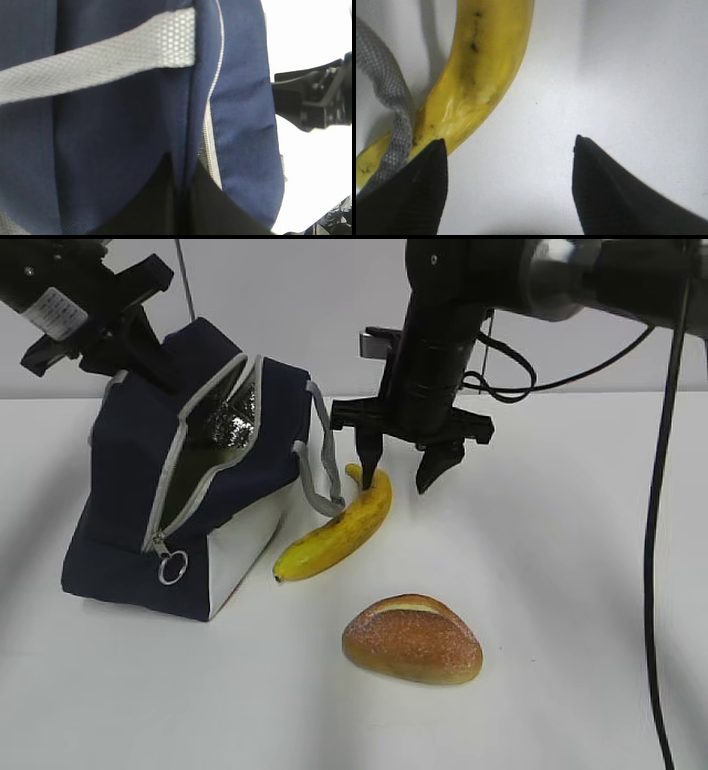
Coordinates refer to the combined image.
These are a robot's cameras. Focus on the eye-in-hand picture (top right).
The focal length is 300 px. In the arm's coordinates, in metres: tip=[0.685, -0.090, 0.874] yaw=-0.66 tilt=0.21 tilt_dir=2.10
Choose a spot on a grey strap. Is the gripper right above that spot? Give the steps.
Grey strap: pixel (381, 82)
Where the gripper would land: (529, 97)
Offset right in the image: about -0.066 m
Offset up in the image: about 0.022 m
Image right, in the arm's axes = (cos(yaw), sin(yaw)) = (cos(-0.66), sin(-0.66)) = (0.790, -0.613)
Image up, in the arm's axes = (-sin(yaw), cos(yaw)) = (0.613, 0.790)
Move = offset right * image right + offset up * image up = -0.066 * (0.790, -0.613) + 0.022 * (0.613, 0.790) = (-0.039, 0.058) m
Goal = tip + move = (0.685, -0.090) + (-0.039, 0.058) = (0.646, -0.032) m
Length of the move = sqrt((-0.039)^2 + 0.058^2) = 0.070 m
Lined up (within 0.02 m)? 0.070 >= 0.02, so no
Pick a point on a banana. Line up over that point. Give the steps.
Banana: pixel (485, 40)
Where the gripper would land: (529, 97)
Offset right in the image: about -0.018 m
Offset up in the image: about 0.042 m
Image right, in the arm's axes = (cos(yaw), sin(yaw)) = (cos(-0.66), sin(-0.66)) = (0.790, -0.613)
Image up, in the arm's axes = (-sin(yaw), cos(yaw)) = (0.613, 0.790)
Move = offset right * image right + offset up * image up = -0.018 * (0.790, -0.613) + 0.042 * (0.613, 0.790) = (0.012, 0.044) m
Goal = tip + move = (0.685, -0.090) + (0.012, 0.044) = (0.697, -0.046) m
Length of the move = sqrt(0.012^2 + 0.044^2) = 0.046 m
Already lined up (within 0.02 m)? 0.046 >= 0.02, so no
